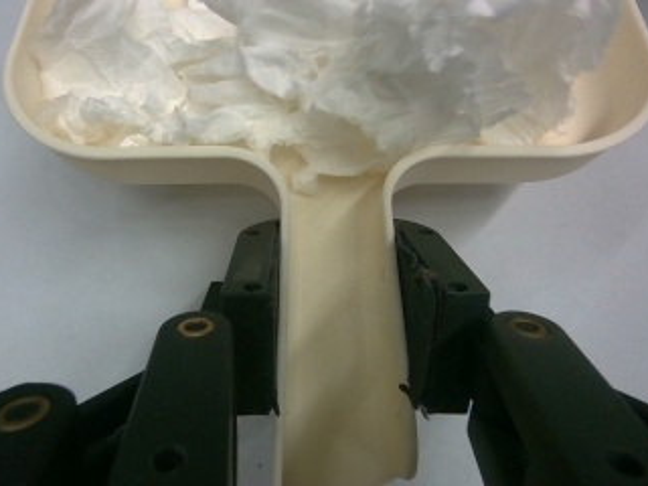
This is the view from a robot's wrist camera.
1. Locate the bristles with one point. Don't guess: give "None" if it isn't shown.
None
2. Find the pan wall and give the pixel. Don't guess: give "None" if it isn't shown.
(169, 163)
